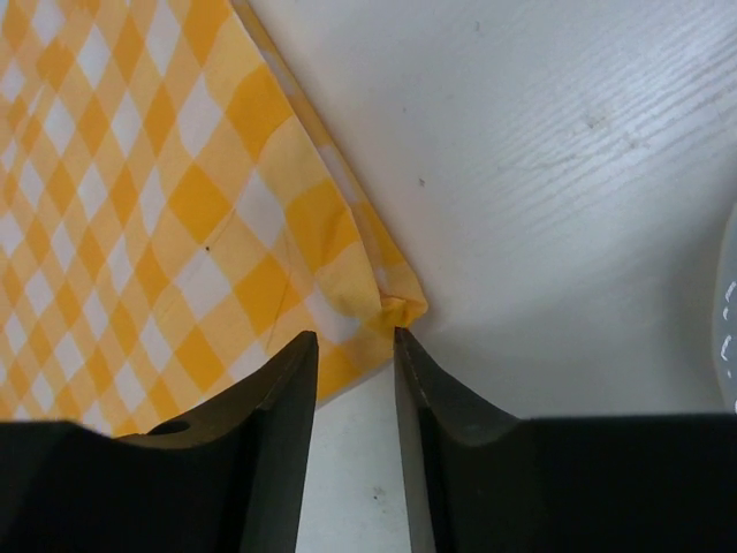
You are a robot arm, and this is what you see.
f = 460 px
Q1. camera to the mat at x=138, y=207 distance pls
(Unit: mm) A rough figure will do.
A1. 233

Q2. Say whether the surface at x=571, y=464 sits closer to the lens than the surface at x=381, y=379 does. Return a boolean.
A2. True

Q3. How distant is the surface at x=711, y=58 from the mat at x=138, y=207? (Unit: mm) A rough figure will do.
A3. 240

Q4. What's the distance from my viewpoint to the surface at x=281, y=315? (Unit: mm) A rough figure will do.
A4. 182

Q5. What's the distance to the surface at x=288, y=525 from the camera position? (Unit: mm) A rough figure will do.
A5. 94

